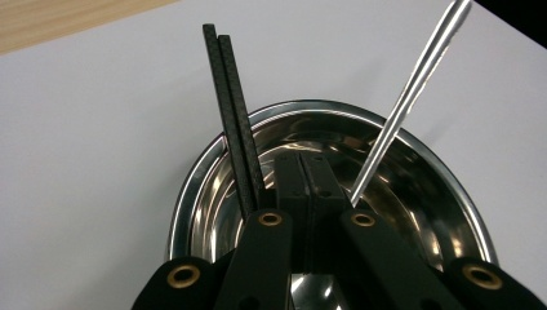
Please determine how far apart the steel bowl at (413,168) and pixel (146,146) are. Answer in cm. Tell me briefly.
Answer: About 15.2 centimetres.
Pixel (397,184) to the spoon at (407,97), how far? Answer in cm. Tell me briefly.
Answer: About 4.6 centimetres.
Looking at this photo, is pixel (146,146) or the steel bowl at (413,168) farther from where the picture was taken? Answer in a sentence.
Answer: The farther one is pixel (146,146).
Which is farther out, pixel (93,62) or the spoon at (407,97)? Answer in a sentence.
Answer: It would be pixel (93,62).
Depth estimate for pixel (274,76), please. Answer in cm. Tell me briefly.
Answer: Roughly 21.8 centimetres from the viewpoint.
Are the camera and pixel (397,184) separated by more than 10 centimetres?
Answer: Yep.
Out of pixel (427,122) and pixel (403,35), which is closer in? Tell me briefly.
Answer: Pixel (427,122), I think.
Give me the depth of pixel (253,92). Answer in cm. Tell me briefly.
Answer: Roughly 20.6 centimetres.
